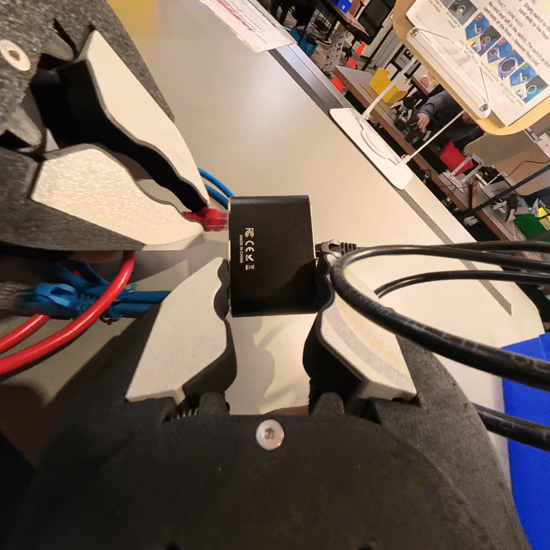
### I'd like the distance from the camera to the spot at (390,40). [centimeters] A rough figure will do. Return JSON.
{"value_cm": 447}

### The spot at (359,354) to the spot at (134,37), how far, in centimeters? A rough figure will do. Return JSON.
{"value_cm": 41}

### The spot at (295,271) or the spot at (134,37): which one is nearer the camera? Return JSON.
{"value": "spot at (295,271)"}

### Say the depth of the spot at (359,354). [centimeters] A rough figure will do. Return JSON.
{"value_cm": 7}

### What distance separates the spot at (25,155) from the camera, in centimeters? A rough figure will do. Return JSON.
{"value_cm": 7}

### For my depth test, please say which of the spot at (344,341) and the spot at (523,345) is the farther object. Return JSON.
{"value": "spot at (523,345)"}

